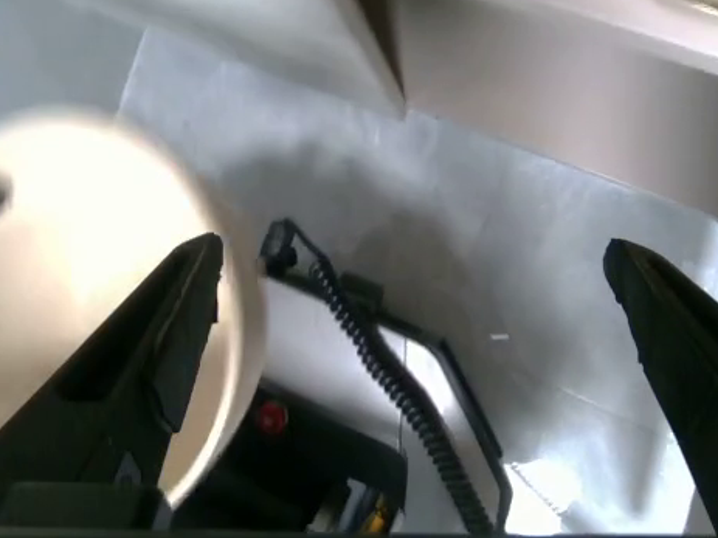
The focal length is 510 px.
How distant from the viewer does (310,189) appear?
694 millimetres

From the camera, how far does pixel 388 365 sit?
46.7 centimetres

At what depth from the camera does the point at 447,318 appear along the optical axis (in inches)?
25.67

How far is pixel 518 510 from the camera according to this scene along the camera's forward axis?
65.4 centimetres

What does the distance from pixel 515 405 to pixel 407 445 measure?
0.230 metres

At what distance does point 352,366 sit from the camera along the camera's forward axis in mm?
477

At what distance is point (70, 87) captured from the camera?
2.034 feet

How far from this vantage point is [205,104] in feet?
2.391

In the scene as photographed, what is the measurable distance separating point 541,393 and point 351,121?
424mm

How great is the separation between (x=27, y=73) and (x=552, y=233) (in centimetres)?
62.2

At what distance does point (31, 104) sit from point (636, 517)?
34.32 inches

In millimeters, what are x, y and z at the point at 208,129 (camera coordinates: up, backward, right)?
(201, -733, -214)

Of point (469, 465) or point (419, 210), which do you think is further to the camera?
point (419, 210)

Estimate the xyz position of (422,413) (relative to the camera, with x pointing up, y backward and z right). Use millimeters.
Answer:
(-131, -457, 59)

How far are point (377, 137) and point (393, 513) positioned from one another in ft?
1.442

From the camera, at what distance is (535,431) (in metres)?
0.629

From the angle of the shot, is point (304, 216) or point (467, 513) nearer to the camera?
point (467, 513)

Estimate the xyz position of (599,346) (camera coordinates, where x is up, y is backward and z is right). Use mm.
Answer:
(-93, -593, 289)

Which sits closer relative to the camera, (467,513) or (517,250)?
(467,513)

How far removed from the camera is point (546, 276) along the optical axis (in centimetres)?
60.6

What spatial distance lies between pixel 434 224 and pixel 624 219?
0.221m
